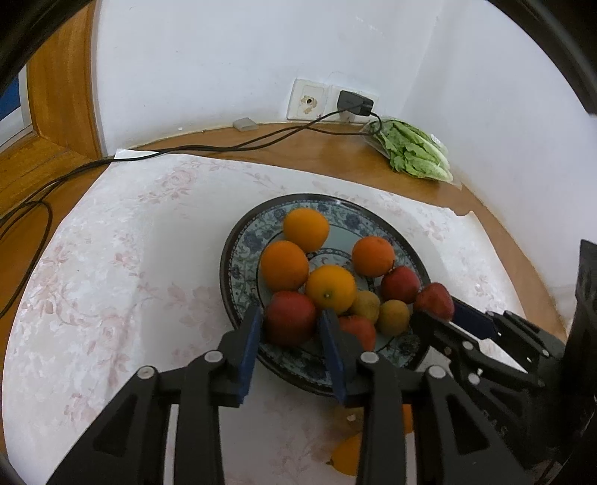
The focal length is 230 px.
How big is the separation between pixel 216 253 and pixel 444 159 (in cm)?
46.6

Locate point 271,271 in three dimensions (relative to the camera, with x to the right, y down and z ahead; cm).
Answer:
(-1.1, 1.0, 14.1)

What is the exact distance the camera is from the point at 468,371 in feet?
0.26

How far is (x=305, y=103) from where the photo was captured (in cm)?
37.3

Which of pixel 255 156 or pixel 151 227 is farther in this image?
pixel 255 156

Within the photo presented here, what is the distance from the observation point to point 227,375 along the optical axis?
2.83 inches

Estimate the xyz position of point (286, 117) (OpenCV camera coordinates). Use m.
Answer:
(-0.005, -0.264, 0.383)

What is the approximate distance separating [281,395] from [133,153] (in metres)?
0.32

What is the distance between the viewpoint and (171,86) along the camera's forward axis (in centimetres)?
22.5

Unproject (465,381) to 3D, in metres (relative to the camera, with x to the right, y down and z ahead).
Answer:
(0.086, 0.061, 0.074)

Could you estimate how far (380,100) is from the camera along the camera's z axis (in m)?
0.47

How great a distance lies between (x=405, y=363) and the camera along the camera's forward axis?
13.0 cm

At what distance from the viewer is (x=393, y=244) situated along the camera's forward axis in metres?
0.21

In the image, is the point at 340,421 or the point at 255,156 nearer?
the point at 340,421

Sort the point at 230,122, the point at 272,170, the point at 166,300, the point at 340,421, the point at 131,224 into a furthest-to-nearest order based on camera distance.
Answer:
the point at 230,122 > the point at 272,170 > the point at 131,224 > the point at 166,300 > the point at 340,421

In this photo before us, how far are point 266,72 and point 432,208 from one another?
347 millimetres

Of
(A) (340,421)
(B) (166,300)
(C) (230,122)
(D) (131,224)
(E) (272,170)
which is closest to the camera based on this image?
(A) (340,421)

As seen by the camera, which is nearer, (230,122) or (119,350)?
(119,350)

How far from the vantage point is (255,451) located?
0.303ft

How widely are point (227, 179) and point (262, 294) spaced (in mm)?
149

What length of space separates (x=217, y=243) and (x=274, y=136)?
24.5cm

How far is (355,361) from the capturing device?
77 mm

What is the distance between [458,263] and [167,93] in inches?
17.93
